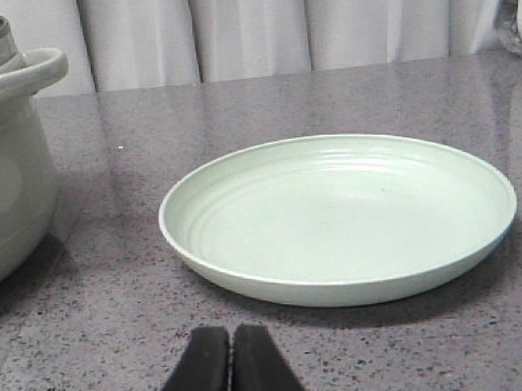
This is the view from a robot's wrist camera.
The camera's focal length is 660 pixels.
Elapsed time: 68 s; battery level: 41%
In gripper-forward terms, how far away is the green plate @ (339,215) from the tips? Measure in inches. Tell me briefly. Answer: The green plate @ (339,215) is 10.8 in ahead.
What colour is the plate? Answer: Pale green
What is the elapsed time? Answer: 68 s
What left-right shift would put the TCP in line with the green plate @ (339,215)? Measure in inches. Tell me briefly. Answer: Probably 2.7 in right.
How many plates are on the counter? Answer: There is one plate on the counter.
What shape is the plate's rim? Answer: The plate's rim is round, looking like an oval from this angle.
